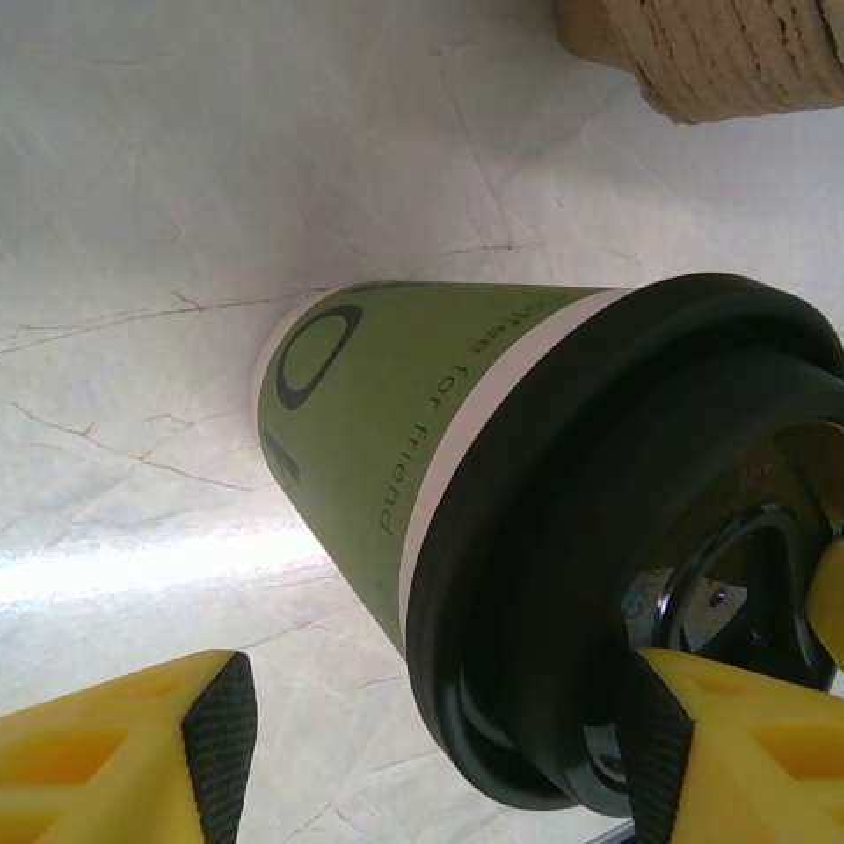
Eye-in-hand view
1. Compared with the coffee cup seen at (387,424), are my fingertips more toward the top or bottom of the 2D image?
Bottom.
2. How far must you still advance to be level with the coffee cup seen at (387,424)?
Approx. 30 mm.
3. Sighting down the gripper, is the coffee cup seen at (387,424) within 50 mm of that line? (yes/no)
Yes.
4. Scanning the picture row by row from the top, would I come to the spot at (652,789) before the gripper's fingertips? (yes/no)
No.
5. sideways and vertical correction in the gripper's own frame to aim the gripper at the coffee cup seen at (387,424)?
Left: 7 mm, then up: 24 mm.
